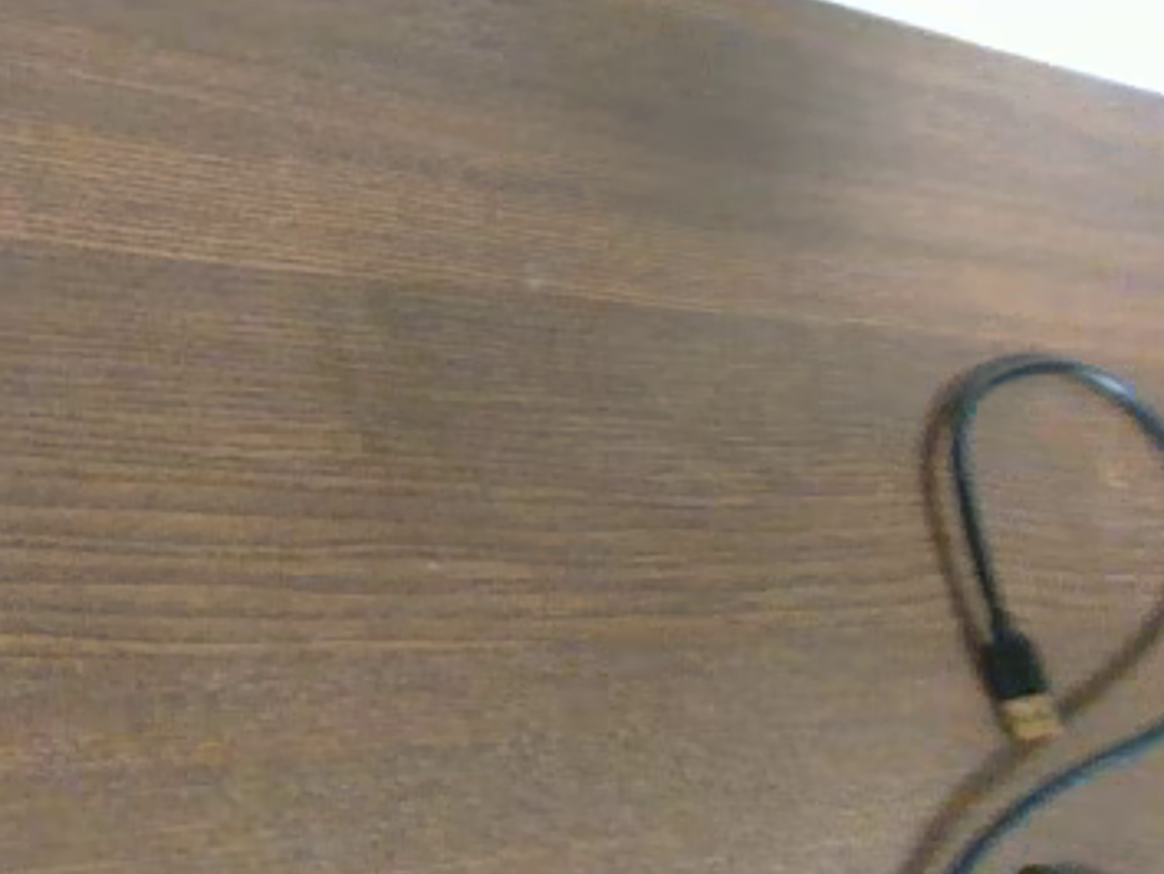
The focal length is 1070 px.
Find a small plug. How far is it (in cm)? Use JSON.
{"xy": [1011, 665], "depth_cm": 34.5}
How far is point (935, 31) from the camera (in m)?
0.450
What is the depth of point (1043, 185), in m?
0.447
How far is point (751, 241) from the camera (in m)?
0.366
